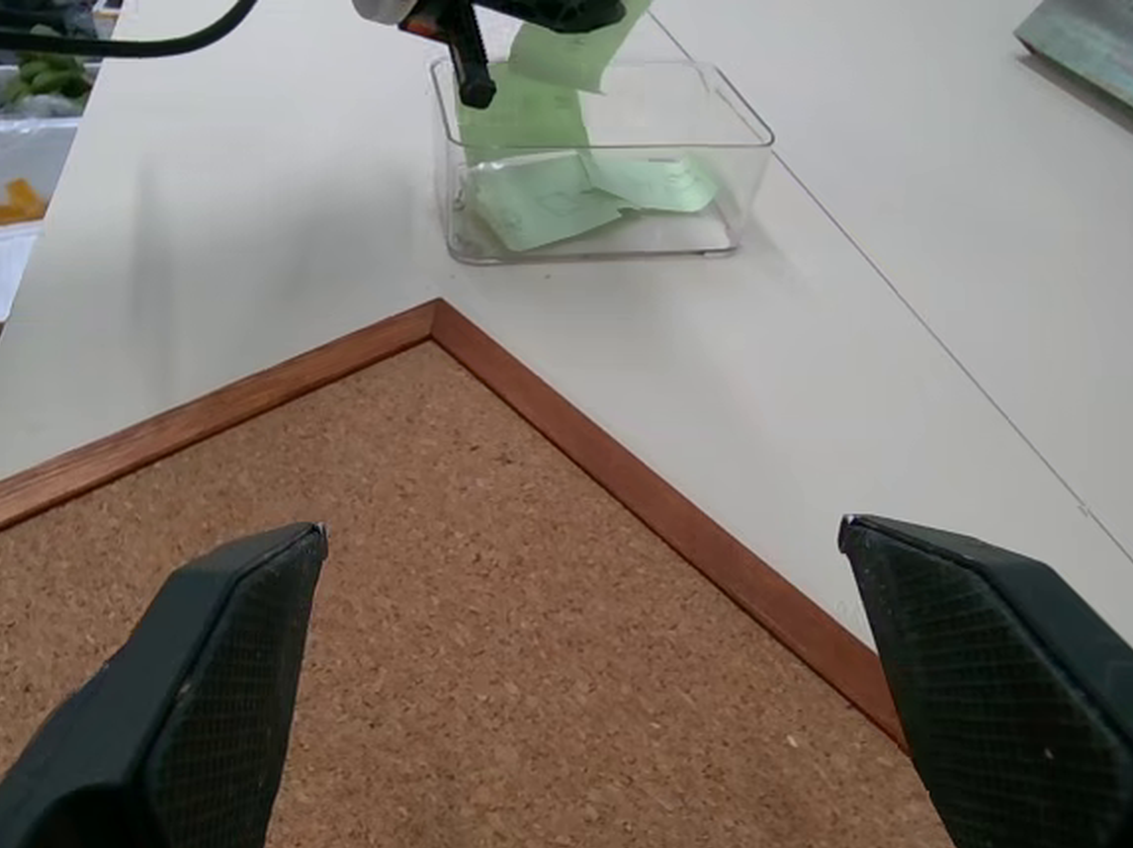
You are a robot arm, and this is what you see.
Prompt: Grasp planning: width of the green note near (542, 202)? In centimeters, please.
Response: 3.6 centimeters wide.

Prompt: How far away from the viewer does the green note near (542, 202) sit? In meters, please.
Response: Its depth is about 0.350 meters.

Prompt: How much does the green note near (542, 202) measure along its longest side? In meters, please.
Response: Somewhere around 0.058 meters.

